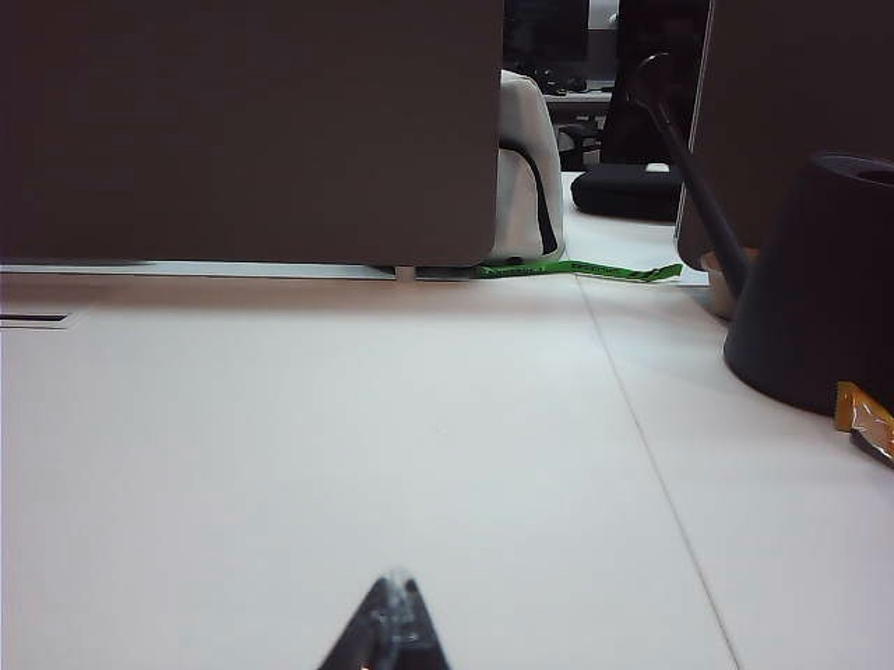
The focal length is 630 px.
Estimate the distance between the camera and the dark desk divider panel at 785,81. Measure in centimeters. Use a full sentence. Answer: The distance between the lens and the dark desk divider panel at 785,81 is 63.0 cm.
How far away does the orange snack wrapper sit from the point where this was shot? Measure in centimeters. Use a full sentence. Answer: In camera coordinates, the orange snack wrapper has a depth of 43.9 cm.
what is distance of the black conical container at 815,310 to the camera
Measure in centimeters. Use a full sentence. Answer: Measured from the camera, the black conical container at 815,310 is 46.3 cm away.
